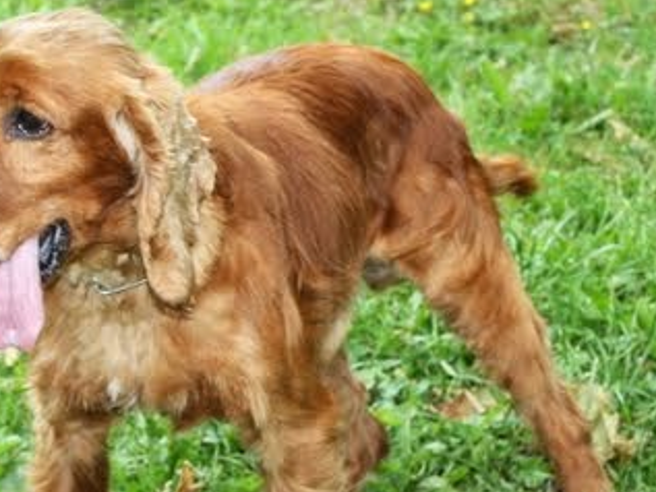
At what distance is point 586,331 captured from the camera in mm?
4214

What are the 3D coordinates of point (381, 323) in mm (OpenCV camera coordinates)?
(126, 183, 4366)

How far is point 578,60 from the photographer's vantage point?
5601mm

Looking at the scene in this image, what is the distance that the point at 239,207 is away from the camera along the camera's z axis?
125 inches

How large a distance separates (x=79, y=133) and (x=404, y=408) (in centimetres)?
136

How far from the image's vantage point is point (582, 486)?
368 cm

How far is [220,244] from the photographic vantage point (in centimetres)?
307

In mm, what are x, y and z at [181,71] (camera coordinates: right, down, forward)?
(-433, -515, 5430)

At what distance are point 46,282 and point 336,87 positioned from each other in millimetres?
870

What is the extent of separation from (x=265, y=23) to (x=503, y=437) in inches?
89.9

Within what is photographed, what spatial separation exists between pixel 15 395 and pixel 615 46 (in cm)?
260

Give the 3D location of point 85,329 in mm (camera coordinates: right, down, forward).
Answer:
(-404, 140, 3065)

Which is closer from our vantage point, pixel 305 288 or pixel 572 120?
pixel 305 288

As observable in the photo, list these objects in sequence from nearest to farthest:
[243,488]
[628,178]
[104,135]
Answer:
[104,135]
[243,488]
[628,178]

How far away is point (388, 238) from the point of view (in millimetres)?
3689

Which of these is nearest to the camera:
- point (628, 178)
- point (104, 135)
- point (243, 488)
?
point (104, 135)

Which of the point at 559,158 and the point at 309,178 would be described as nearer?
the point at 309,178

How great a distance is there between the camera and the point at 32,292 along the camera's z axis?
2.87 metres

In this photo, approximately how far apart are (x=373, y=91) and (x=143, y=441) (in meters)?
0.88

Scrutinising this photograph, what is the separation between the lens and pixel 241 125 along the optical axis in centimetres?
342

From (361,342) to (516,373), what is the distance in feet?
2.16

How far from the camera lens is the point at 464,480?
3.86 m

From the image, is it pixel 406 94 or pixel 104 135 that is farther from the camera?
pixel 406 94
